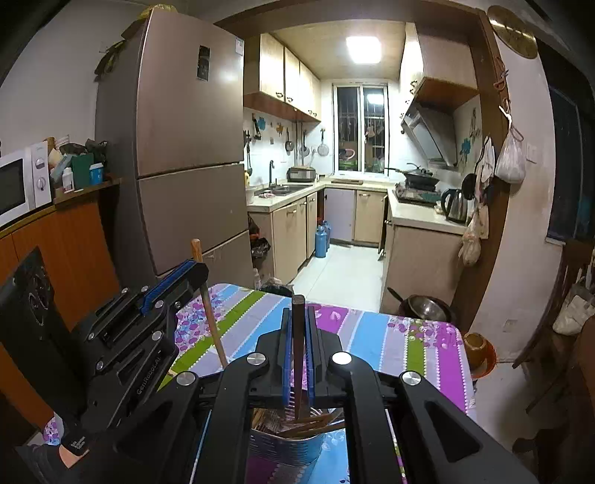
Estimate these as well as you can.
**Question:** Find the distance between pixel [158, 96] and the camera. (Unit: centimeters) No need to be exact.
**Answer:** 53 cm

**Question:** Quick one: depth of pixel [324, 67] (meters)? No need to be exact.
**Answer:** 2.14 m

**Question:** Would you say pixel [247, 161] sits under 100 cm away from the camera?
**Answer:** no

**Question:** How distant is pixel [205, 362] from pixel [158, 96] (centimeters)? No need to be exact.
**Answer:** 82 cm

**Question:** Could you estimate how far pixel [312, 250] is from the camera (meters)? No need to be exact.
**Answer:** 2.58 m

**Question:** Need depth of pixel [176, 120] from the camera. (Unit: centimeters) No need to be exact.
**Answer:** 63 cm

